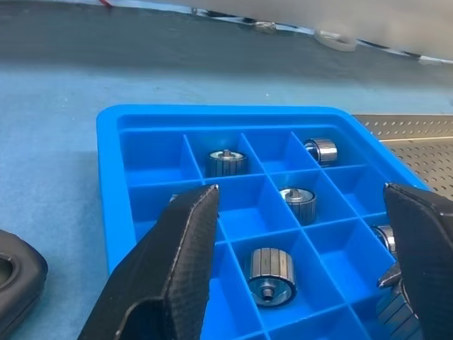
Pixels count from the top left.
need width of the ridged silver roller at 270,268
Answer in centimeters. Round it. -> 3
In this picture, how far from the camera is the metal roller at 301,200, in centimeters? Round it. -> 27
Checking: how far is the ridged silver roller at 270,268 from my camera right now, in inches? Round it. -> 8
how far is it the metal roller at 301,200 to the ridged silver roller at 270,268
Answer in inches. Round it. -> 3
